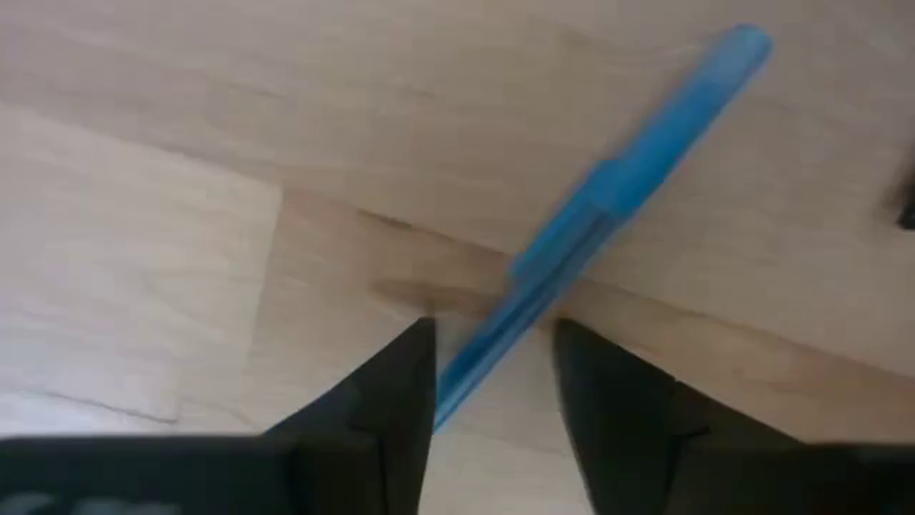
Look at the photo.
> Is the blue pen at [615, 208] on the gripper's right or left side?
Right!
